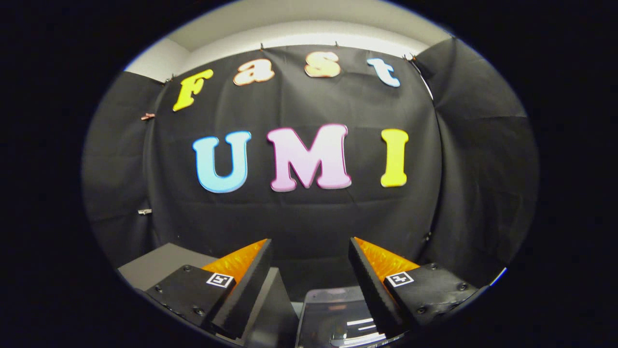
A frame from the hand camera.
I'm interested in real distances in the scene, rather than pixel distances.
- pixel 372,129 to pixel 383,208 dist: 44.3 centimetres
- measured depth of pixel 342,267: 74.1 centimetres
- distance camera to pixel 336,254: 73.4 centimetres
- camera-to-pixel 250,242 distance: 71.5 centimetres
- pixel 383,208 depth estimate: 72.4 centimetres
